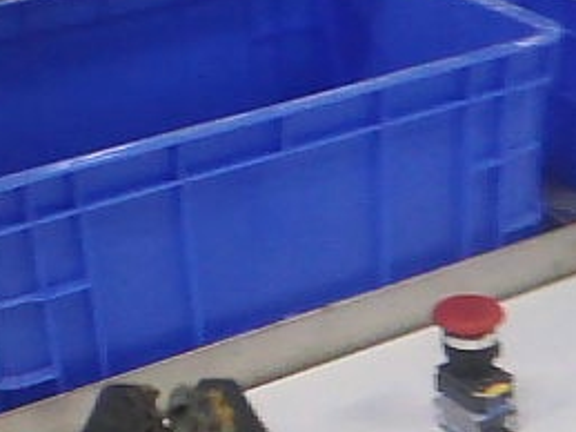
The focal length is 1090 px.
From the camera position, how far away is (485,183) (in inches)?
29.40

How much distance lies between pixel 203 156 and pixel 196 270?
7.5cm

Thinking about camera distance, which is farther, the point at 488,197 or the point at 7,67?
the point at 7,67

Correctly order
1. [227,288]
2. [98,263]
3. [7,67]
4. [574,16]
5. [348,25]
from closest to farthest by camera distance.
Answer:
[98,263], [227,288], [574,16], [7,67], [348,25]

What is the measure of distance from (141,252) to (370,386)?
0.167 m

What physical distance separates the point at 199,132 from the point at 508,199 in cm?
24.9

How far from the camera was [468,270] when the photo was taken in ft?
2.487

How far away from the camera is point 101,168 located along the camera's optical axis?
59.2 centimetres

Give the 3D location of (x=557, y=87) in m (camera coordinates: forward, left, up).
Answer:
(0.833, -0.196, 0.094)

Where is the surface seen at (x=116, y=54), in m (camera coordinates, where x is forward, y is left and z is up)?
(0.902, 0.143, 0.135)

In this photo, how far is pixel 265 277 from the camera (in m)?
0.689

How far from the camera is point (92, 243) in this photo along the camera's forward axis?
613mm

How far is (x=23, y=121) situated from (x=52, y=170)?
320 mm

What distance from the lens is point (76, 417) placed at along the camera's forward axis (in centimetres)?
64.5

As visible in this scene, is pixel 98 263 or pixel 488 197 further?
pixel 488 197

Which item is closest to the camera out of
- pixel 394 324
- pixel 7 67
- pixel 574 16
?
pixel 394 324

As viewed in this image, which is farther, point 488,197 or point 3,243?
point 488,197

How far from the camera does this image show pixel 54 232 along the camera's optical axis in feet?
1.958

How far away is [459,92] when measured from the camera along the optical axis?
0.698m

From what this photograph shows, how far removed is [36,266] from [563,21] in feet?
1.379

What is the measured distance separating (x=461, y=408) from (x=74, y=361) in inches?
8.82

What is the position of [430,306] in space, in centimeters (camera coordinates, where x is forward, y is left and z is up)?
(75.2, -9.5, -6.1)

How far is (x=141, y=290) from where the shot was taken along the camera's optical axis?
0.645 metres
